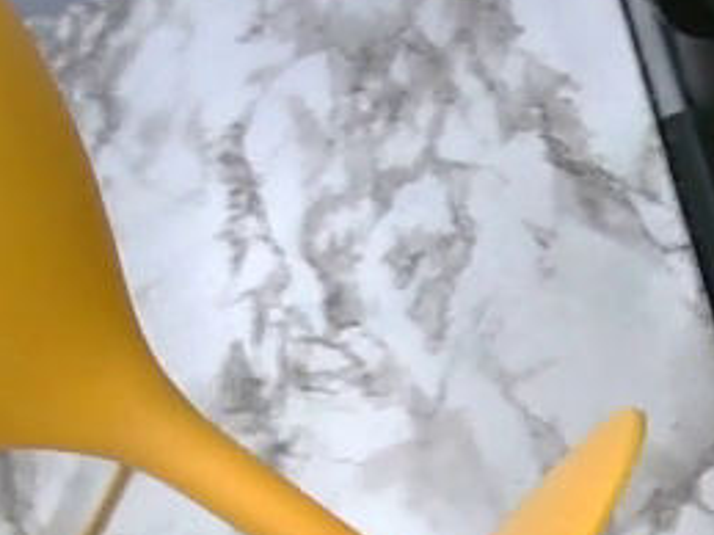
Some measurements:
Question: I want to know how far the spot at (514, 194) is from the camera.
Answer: 21.5 in

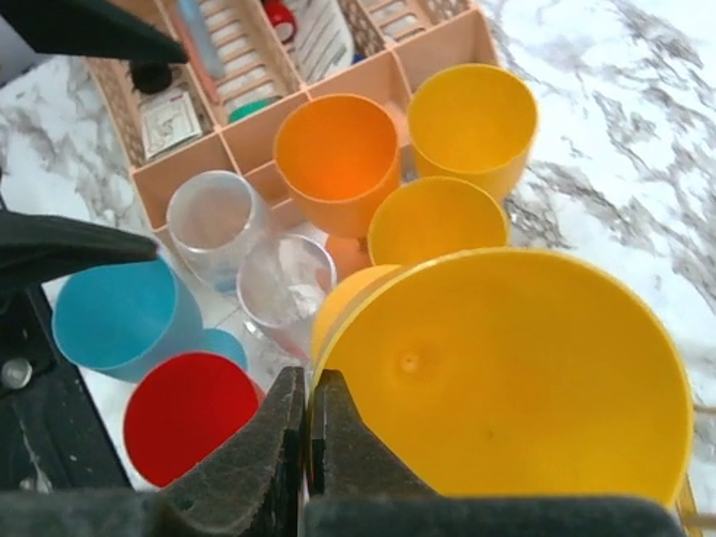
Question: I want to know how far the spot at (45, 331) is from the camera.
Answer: 22.6 in

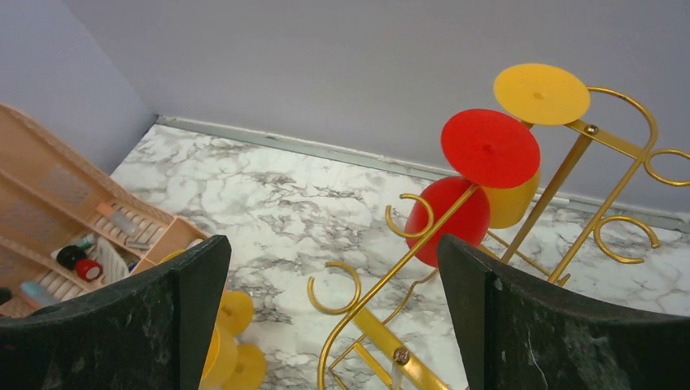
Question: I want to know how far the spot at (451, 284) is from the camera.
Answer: 5.2 in

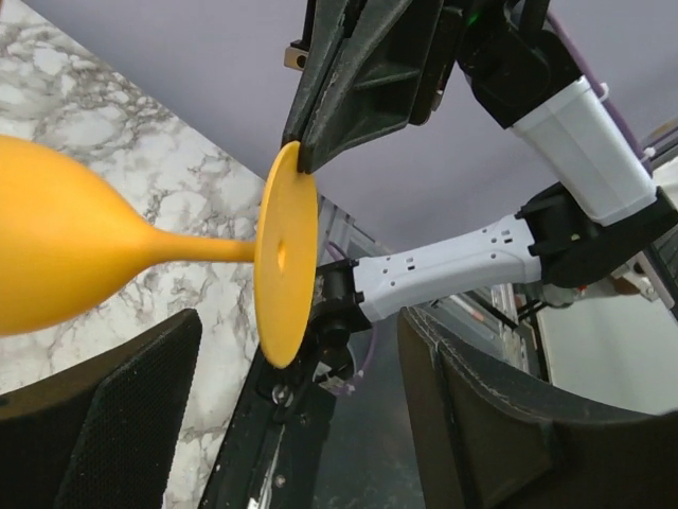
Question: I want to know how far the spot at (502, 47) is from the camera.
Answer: 10.9 in

